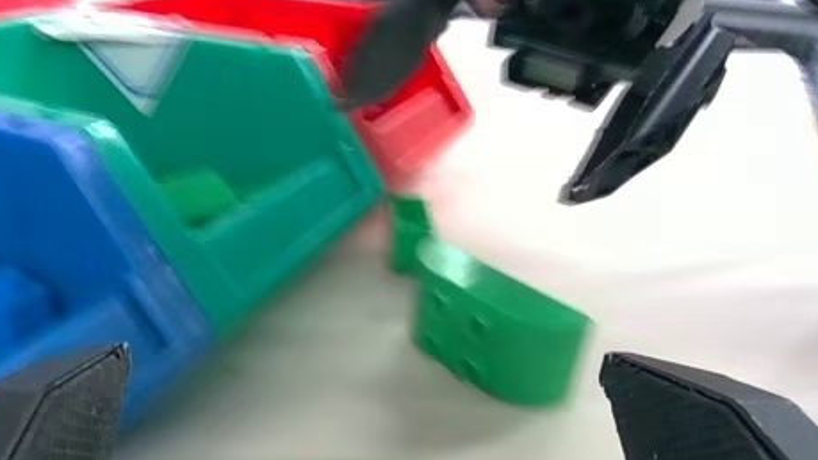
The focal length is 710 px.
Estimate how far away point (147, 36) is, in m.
0.289
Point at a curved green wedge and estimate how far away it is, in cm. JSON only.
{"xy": [498, 325], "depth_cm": 20.9}
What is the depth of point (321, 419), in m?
0.211
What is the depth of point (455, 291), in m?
0.217
